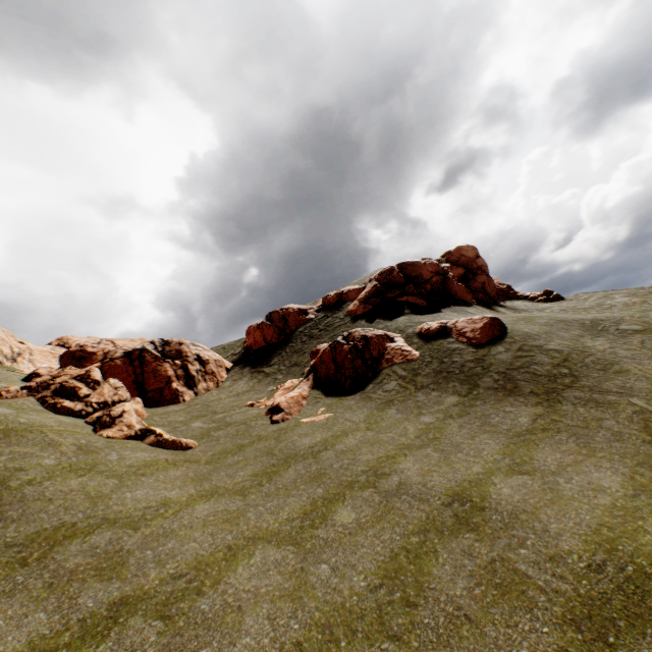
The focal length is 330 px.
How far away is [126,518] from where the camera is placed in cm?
948

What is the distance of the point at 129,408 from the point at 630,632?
62.5ft

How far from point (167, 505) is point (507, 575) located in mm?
9277

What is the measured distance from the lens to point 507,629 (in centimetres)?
566

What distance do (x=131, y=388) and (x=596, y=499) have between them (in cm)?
2602

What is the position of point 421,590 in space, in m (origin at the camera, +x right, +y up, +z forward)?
(1.93, -5.35, 6.60)

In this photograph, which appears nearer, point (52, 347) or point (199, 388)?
point (199, 388)

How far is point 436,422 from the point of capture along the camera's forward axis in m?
13.8

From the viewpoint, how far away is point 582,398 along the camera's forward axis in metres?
12.6

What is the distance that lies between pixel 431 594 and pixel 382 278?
25.8 m

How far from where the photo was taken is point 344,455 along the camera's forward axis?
12391 mm

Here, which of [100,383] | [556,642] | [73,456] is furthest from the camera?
[100,383]

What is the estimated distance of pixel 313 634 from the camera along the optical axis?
6027mm

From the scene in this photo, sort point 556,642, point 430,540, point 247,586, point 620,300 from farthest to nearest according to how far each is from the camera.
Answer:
point 620,300 > point 430,540 > point 247,586 > point 556,642

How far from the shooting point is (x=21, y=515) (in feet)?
30.0

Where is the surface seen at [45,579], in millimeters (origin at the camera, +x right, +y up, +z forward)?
(-6433, -5803, 7473)

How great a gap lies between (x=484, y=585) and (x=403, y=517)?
241 centimetres

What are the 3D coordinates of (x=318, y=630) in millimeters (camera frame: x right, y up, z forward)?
(-143, -5684, 6094)

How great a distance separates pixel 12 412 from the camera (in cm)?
1445

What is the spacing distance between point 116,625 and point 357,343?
16826 mm

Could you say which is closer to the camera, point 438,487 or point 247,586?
point 247,586

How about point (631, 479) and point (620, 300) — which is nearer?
point (631, 479)

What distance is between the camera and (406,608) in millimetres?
6285
